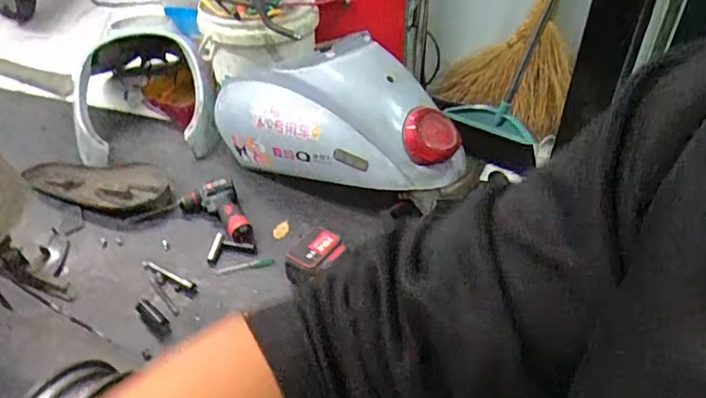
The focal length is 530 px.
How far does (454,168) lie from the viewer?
1157mm

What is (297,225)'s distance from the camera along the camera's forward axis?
1.258 m

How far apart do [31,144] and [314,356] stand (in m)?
1.444

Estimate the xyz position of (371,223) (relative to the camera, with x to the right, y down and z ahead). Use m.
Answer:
(0.041, 0.056, 1.202)

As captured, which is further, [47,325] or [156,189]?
[156,189]

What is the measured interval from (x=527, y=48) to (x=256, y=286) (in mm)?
1123

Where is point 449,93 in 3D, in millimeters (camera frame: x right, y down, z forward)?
(308, -335, 1689)

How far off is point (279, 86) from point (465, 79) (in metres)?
0.723

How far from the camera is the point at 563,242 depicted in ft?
0.780

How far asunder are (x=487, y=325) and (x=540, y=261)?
0.040 meters

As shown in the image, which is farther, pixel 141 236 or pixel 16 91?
pixel 16 91

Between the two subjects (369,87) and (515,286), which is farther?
(369,87)

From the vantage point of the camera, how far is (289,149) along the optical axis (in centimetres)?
115.4

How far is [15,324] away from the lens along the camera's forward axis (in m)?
1.000

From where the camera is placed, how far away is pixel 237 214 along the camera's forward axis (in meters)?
1.157

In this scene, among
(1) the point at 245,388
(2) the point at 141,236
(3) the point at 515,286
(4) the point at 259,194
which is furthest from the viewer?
(4) the point at 259,194

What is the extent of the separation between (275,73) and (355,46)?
190 mm

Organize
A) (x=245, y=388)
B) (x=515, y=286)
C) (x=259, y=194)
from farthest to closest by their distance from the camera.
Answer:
(x=259, y=194) → (x=245, y=388) → (x=515, y=286)

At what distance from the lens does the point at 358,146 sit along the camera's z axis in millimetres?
1097

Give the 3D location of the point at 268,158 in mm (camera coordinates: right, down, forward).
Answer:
(-192, -92, 1209)

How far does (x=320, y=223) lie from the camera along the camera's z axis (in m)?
1.244

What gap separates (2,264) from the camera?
2.645 ft

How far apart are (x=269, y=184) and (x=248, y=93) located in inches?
8.96
